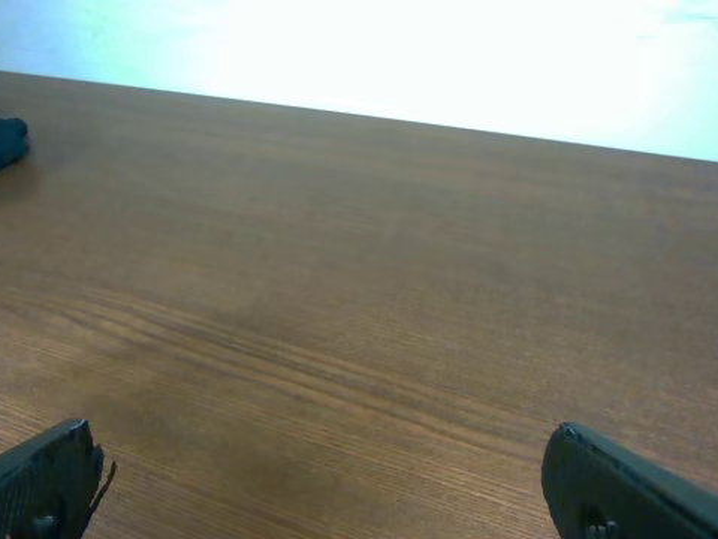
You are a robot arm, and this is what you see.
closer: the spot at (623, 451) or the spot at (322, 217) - The spot at (623, 451).
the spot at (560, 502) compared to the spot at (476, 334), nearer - The spot at (560, 502).
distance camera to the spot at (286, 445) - 25.3cm.
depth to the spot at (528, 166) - 51.6cm.
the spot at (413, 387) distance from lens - 28.8cm.
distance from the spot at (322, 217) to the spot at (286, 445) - 21.9cm.
